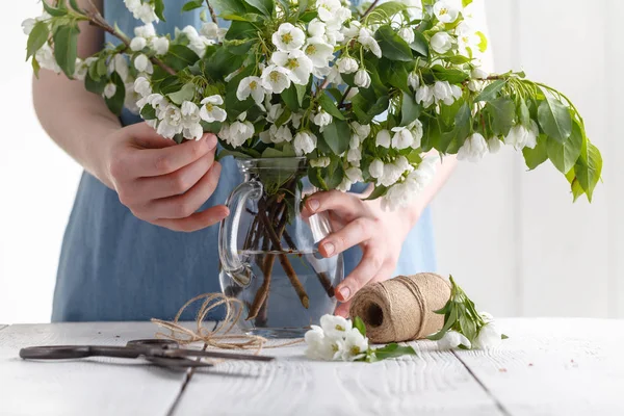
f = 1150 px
**Question:** Depth to the scissors located at (x=136, y=349), please. Use m. No need to be exact. Just the number.
**Answer:** 0.90

**Question:** Estimate how far from the lens the ball of twine located at (x=401, y=307) is. Use m. No need to be exact. Just the number.
**Answer:** 0.98

**Question:** the depth at the spot at (x=45, y=86)? Use m. No need to be exact. Just the number.
**Answer:** 1.31

**Question:** If I'm looking through this camera, how far away is the bunch of white flowers located at (x=346, y=342)? Use m. No need to be exact. Just the number.
**Answer:** 0.91

**Question:** Now determine: the spot at (x=234, y=53) or the jute string located at (x=218, y=331), which is farther from the camera?
**Answer:** jute string located at (x=218, y=331)

**Question:** Calculate the distance from the spot at (x=45, y=86) to the scissors located at (x=136, y=349). Use m. No need to be exact. Just the number.
**Answer:** 0.50

